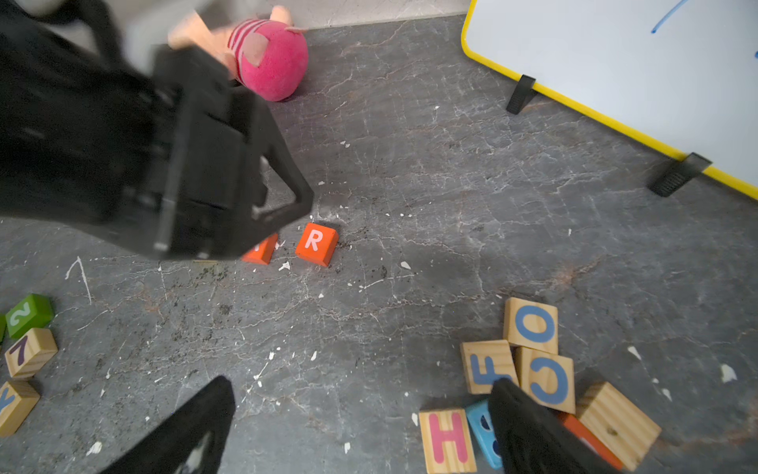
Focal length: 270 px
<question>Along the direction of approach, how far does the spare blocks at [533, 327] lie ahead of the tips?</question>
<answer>74 millimeters.</answer>
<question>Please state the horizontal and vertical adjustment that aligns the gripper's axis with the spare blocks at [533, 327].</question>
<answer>Right: 114 millimeters / down: 44 millimeters.</answer>
